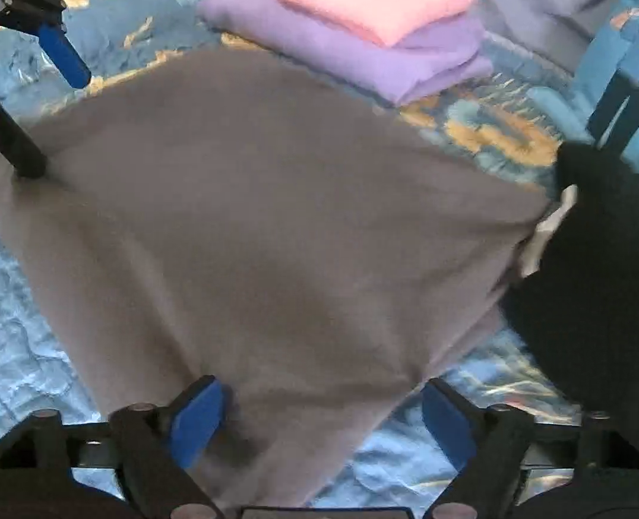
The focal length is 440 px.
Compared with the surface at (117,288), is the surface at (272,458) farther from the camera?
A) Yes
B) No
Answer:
B) No
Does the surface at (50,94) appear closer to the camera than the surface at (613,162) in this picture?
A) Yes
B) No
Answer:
B) No
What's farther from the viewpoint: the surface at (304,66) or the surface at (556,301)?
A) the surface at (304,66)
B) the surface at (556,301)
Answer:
A) the surface at (304,66)
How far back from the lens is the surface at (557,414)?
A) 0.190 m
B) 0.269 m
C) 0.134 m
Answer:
A) 0.190 m
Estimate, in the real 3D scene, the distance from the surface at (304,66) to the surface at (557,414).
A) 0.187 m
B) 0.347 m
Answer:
B) 0.347 m
